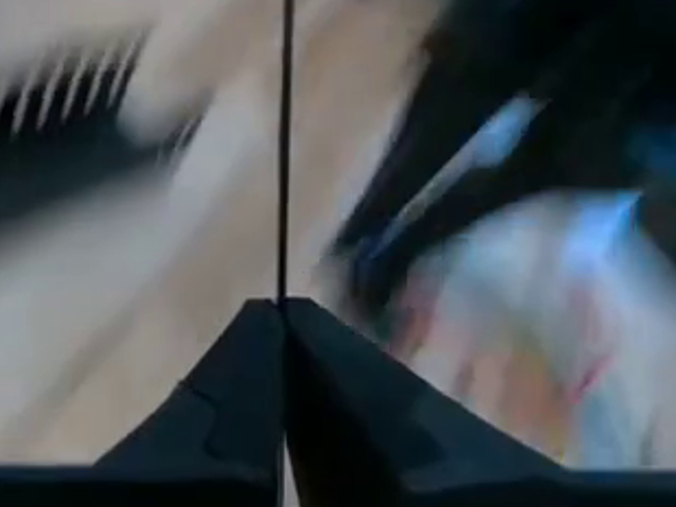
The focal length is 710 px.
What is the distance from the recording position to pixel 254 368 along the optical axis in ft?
0.269

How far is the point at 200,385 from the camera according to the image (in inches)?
3.02

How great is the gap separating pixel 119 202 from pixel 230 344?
0.259 meters

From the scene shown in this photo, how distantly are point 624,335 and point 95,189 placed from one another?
1.103 feet

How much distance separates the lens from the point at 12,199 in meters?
0.288

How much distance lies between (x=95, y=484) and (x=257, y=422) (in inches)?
1.37

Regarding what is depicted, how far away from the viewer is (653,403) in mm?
457

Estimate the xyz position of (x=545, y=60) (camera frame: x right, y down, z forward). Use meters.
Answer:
(0.060, -0.057, 0.221)

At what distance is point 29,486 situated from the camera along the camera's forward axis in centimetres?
3.4

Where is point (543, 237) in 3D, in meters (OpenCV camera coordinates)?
(0.128, -0.011, 0.488)

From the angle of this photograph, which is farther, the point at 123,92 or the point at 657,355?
the point at 657,355

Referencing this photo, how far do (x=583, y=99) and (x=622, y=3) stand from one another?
0.028 meters

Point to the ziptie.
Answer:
(287, 79)

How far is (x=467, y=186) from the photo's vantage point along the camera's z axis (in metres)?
0.230

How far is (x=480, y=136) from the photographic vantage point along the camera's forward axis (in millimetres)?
226

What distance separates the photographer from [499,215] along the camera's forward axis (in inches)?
9.27

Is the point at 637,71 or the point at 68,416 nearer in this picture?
the point at 637,71

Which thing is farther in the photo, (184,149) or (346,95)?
(346,95)
